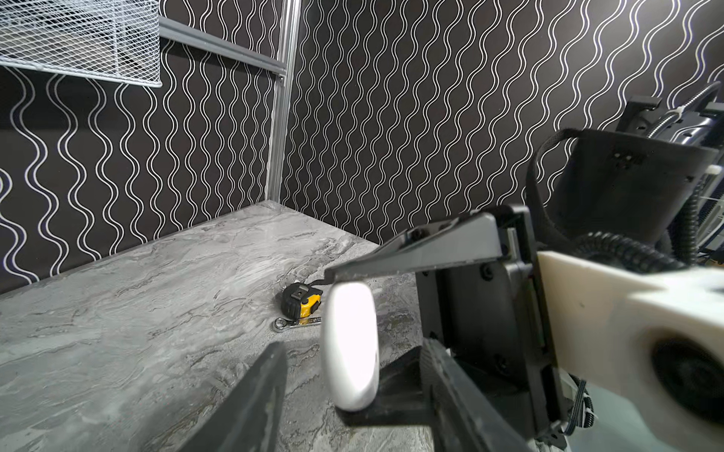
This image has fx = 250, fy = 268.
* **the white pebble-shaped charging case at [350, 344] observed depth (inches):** 3.9
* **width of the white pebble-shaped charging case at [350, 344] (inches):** 0.9
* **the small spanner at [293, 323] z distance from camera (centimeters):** 43.6
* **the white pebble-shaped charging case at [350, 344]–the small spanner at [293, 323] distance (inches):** 14.8
